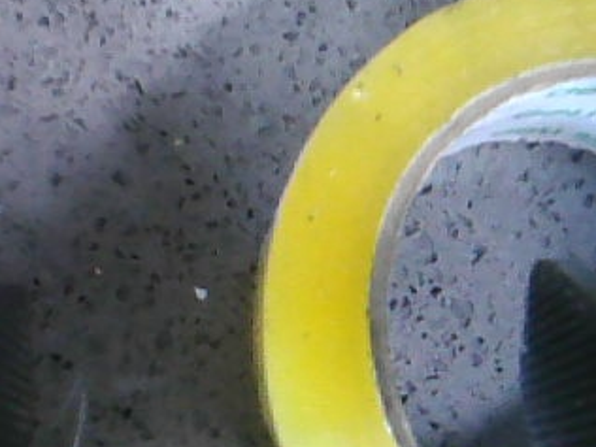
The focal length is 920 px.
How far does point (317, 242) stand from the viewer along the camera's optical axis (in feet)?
0.42

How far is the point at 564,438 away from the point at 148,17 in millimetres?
119

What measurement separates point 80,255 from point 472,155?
0.261 feet

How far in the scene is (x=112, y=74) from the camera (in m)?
0.18

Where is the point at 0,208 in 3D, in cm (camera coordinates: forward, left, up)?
(18.0, 5.7, 0.3)

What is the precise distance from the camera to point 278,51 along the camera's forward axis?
0.614 feet

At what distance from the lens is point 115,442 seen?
0.17 metres

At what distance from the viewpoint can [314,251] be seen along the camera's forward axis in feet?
0.42

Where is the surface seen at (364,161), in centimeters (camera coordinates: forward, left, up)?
(13.0, -0.9, 0.9)

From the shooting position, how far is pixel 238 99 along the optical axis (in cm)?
18.6

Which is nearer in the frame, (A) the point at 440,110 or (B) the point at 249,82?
(A) the point at 440,110

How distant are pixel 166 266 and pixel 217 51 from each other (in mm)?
45

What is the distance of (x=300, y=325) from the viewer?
0.410ft

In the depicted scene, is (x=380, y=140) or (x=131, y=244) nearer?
(x=380, y=140)

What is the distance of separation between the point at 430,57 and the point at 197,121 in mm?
65

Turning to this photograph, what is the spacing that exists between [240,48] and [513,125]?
58 millimetres

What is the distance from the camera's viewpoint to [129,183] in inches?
7.13

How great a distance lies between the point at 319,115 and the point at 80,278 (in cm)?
5.6

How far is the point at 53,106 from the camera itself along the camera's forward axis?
0.601 ft

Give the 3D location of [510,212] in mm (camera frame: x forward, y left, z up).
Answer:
(187, -42, 2)

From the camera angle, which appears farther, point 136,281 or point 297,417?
point 136,281
